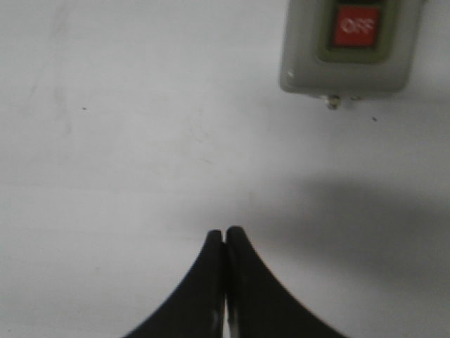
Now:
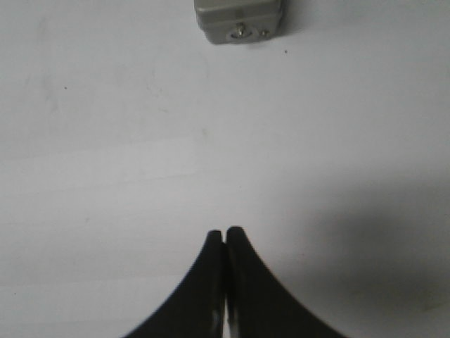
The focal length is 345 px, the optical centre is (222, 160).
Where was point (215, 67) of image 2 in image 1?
[280, 121]
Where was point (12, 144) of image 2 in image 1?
[9, 167]
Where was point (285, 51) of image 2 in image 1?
[374, 119]
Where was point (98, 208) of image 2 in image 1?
[112, 261]
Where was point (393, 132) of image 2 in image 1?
out of view
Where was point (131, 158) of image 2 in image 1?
[159, 211]
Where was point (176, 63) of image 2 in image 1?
[231, 104]
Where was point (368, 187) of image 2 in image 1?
[427, 298]
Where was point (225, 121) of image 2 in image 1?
[279, 190]
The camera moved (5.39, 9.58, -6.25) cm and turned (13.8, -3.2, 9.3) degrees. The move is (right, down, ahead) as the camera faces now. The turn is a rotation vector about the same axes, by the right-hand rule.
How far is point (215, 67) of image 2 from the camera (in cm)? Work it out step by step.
Match in image 1: (280, 121)
Lens distortion: small
Corrected for the turn = (280, 121) rotated by (-13.8, 3.2, -9.3) degrees = (300, 194)
Disparity in y = 194 - 67 = 127 px
Pixels from centre = 194 - 160 = 34 px
Depth = (focal length * move down - pixels from centre * move ahead) / disparity = (345 * 9.58 - 34 * (-6.25)) / 127 = (3305.1 - (-212.5)) / 127 = 3517.6 / 127 = 27.7 cm
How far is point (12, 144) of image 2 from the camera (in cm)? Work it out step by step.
Match in image 1: (9, 167)
Lens distortion: small
Corrected for the turn = (9, 167) rotated by (-13.8, 3.2, -9.3) degrees = (36, 284)
Disparity in y = 284 - 144 = 140 px
Pixels from centre = 284 - 160 = 124 px
Depth = (focal length * move down - pixels from centre * move ahead) / disparity = (345 * 9.58 - 124 * (-6.25)) / 140 = (3305.1 - (-775)) / 140 = 4080.1 / 140 = 29.1 cm
